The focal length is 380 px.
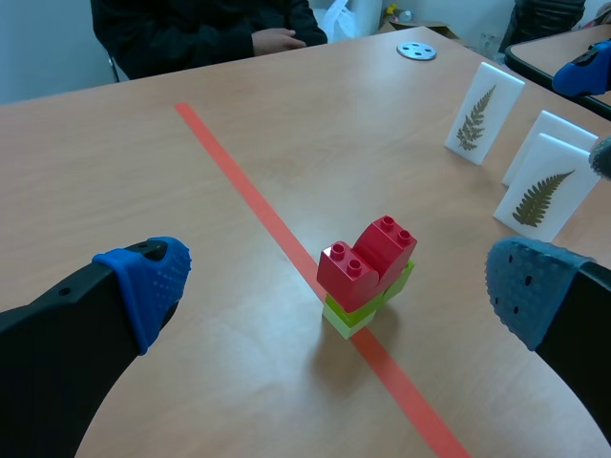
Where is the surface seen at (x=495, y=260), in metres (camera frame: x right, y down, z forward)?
(0.053, 0.007, 0.106)

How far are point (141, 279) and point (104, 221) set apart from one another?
0.33 meters

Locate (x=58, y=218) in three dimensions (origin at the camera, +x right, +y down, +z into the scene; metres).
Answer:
(-0.250, -0.019, 0.372)

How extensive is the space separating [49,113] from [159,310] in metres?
0.52

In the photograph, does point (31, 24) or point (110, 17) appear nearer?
point (110, 17)

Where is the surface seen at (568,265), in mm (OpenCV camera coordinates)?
(57, 6, 82)

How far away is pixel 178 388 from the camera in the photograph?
275 mm

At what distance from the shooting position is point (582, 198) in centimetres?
35.7

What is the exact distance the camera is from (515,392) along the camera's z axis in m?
0.29

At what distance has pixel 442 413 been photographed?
279 mm

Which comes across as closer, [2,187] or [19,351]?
[19,351]

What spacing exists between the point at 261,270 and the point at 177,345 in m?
0.10

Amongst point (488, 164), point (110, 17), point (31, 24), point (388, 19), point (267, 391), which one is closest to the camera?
point (267, 391)

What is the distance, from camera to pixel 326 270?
26.2cm

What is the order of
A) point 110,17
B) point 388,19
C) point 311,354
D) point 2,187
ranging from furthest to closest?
point 388,19
point 110,17
point 2,187
point 311,354

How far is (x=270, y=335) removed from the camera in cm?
30.9

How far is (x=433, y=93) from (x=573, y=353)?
23.64 inches

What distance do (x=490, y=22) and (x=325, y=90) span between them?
202.5cm

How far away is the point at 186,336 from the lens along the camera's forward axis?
30.3cm

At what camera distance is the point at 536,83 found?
2.248 ft

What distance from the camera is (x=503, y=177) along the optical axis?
47.0 centimetres

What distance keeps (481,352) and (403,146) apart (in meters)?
0.29
